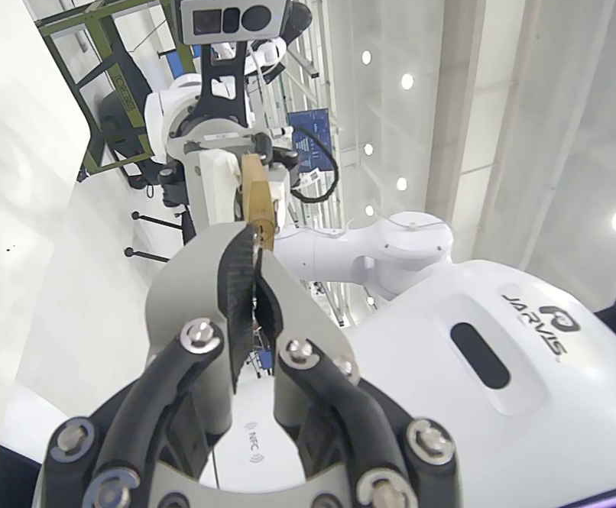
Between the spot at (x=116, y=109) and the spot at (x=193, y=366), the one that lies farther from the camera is the spot at (x=116, y=109).
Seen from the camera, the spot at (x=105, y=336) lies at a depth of 168 cm.
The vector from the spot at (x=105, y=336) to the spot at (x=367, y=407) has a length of 193 cm.
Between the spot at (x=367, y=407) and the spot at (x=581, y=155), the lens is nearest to the spot at (x=367, y=407).
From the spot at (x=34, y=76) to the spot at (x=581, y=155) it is 357 cm.
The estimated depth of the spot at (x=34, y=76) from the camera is 45 cm.
